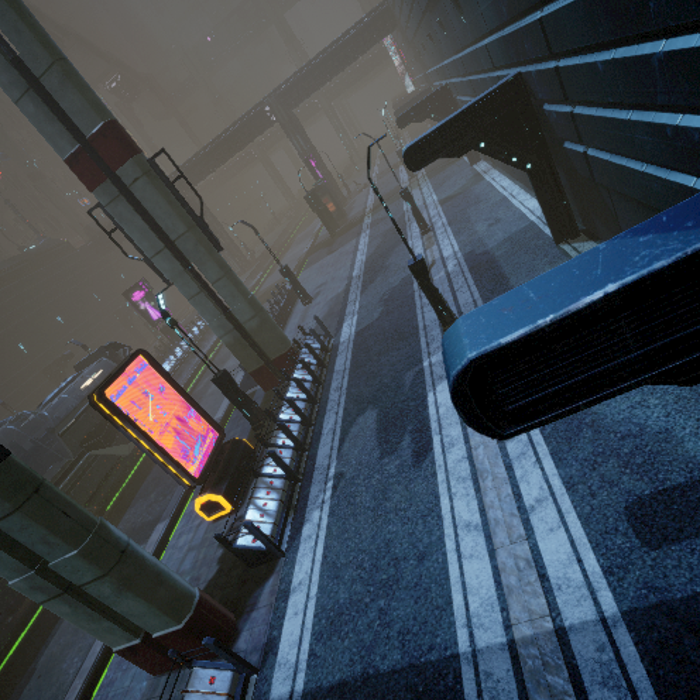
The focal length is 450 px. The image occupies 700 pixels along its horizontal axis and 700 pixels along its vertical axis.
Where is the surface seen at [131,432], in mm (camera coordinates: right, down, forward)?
(-5537, 2142, 11536)

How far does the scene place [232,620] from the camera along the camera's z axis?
29.2ft

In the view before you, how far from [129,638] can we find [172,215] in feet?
40.3

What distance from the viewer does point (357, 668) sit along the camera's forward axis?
22.3 ft

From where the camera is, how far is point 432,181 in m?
33.5

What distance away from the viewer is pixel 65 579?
795cm

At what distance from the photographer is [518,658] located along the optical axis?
5648mm

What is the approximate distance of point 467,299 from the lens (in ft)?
49.1

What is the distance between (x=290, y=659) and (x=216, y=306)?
12.4 metres

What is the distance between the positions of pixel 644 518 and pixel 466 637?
10.1ft

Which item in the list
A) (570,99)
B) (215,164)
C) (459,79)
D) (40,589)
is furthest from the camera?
(215,164)

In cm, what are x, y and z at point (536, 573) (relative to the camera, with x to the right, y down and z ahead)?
(278, 333, 638)

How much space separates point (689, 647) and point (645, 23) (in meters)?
7.60

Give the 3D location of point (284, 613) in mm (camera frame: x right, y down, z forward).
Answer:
(-1291, 5221, 8589)

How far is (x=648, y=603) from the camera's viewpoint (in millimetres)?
5313

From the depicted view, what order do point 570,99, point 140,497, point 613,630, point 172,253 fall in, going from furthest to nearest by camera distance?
point 140,497
point 172,253
point 570,99
point 613,630

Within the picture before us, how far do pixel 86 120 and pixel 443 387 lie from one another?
519 inches

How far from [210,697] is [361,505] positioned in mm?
4376

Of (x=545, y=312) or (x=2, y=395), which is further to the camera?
(x=2, y=395)

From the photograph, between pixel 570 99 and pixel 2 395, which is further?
pixel 2 395

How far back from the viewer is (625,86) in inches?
284

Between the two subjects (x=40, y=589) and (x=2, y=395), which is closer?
(x=40, y=589)

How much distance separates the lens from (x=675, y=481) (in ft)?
20.8
